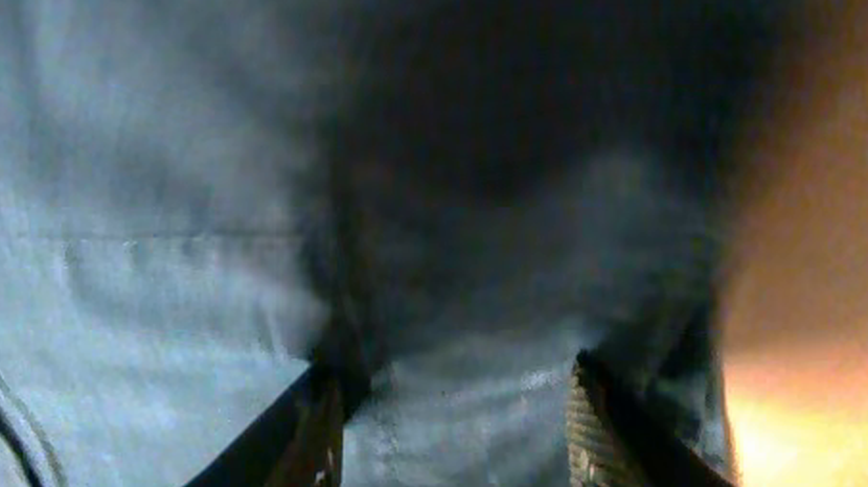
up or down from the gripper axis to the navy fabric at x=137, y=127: Up.
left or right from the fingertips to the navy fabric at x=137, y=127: Left.
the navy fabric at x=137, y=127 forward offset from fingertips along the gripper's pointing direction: 2.2 centimeters.
